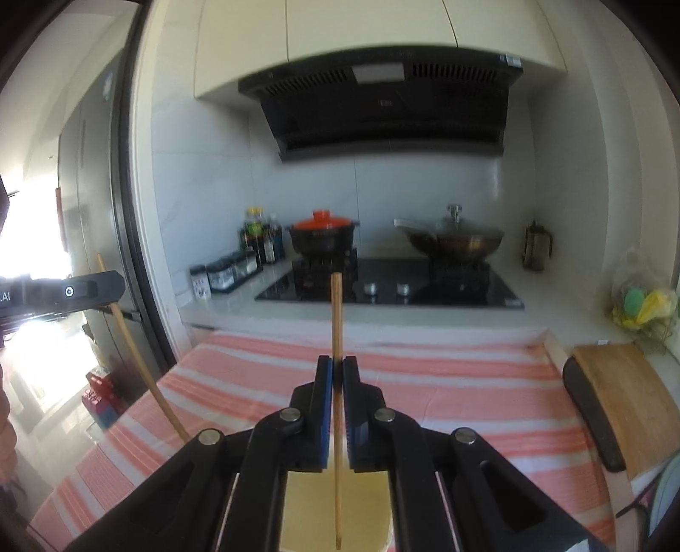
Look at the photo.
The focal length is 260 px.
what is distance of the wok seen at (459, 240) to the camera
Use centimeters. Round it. 61 cm.
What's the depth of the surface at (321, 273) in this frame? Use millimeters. 831 mm.
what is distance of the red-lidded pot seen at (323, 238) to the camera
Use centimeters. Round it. 78 cm.
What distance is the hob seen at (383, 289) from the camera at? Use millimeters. 735 mm.
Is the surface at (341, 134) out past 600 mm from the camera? Yes.
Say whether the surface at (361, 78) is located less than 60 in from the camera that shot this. Yes.
